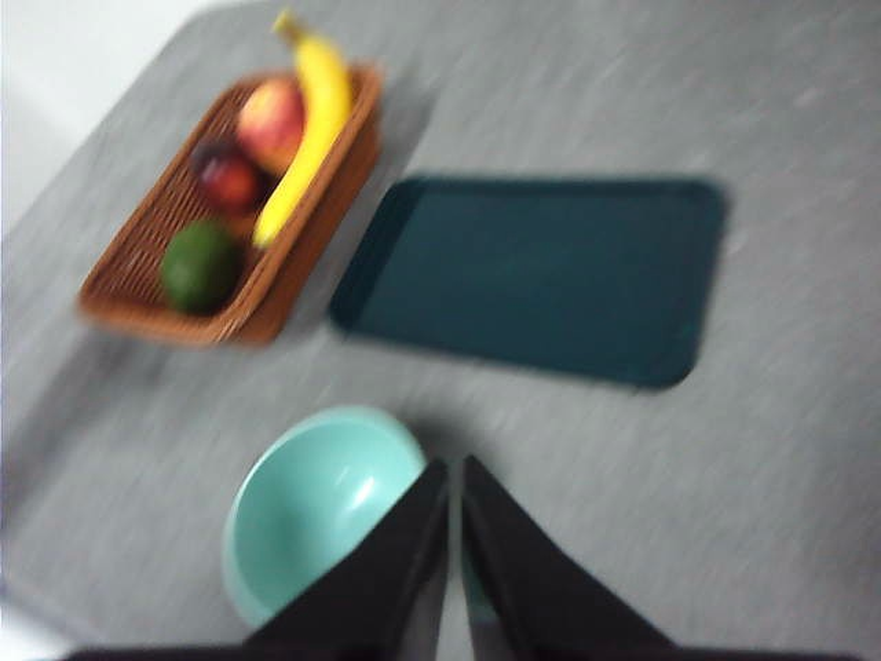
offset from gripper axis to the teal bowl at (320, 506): left: 81 mm; down: 169 mm
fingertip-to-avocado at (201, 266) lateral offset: left: 197 mm
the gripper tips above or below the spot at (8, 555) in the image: above
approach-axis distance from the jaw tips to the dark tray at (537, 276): 305 mm
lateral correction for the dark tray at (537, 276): right
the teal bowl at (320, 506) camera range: 383 mm
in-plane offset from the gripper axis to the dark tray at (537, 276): right: 59 mm; down: 48 mm
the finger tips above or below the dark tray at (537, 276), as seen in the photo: below
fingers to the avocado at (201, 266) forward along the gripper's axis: 372 mm
